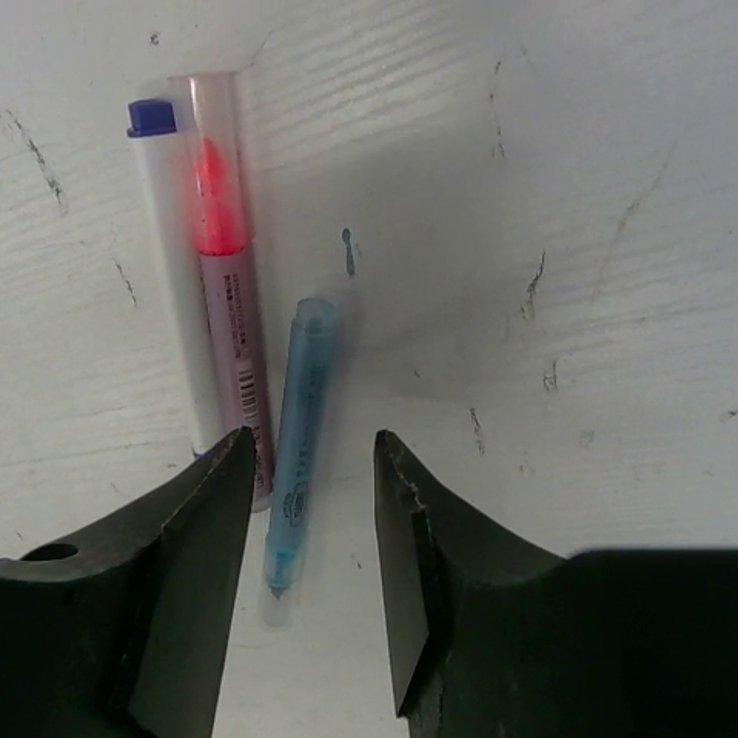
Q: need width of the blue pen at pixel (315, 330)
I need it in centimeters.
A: A grasp on the blue pen at pixel (315, 330) requires a jaw opening of about 1.1 centimeters.
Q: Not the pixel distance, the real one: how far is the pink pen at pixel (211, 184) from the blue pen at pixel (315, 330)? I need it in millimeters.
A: The segment joining the pink pen at pixel (211, 184) and the blue pen at pixel (315, 330) has a length of 43 millimeters.
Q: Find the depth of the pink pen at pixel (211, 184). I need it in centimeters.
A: From the lens, the pink pen at pixel (211, 184) is about 14.0 centimeters away.
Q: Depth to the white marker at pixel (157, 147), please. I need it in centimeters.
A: The white marker at pixel (157, 147) appears at a camera distance of 13.7 centimeters.
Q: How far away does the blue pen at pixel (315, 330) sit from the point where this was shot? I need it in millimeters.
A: The blue pen at pixel (315, 330) has a depth from the camera of 155 millimeters.
